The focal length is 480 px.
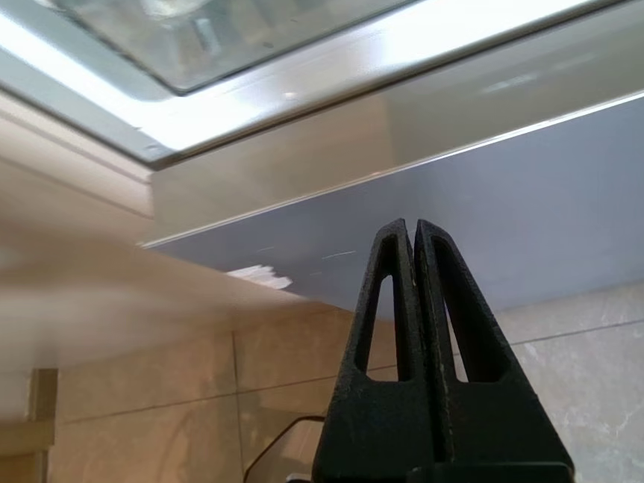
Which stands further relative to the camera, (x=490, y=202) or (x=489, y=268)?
(x=489, y=268)

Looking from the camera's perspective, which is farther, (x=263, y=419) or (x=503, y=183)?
(x=263, y=419)

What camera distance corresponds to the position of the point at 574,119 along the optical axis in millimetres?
273

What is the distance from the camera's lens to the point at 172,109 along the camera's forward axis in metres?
0.340

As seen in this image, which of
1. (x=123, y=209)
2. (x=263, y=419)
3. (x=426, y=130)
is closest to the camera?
(x=426, y=130)

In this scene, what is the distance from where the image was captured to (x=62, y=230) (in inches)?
21.21

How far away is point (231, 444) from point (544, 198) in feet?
3.299

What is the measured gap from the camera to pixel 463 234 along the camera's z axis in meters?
0.447

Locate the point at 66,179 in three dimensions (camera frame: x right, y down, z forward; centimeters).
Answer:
(-22.0, -5.3, 44.1)

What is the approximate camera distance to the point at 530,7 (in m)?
0.279

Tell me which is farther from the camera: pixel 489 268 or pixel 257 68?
pixel 489 268

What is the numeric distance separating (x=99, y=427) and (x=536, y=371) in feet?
3.690

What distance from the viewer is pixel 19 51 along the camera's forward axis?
0.917 ft

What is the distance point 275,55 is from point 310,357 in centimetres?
89.7

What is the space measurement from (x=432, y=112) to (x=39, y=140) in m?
0.293

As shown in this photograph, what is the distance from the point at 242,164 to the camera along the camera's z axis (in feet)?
1.133

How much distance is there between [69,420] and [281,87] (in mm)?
1386

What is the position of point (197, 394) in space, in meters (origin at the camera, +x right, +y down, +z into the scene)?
(-0.308, 0.381, 1.228)

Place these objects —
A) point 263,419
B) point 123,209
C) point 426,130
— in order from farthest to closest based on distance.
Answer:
point 263,419 > point 123,209 > point 426,130

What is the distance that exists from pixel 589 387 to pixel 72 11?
3.235 feet

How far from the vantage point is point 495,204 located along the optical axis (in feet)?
1.281

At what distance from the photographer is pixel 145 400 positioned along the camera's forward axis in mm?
1293

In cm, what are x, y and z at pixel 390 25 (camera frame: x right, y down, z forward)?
(4.2, -13.0, 29.0)
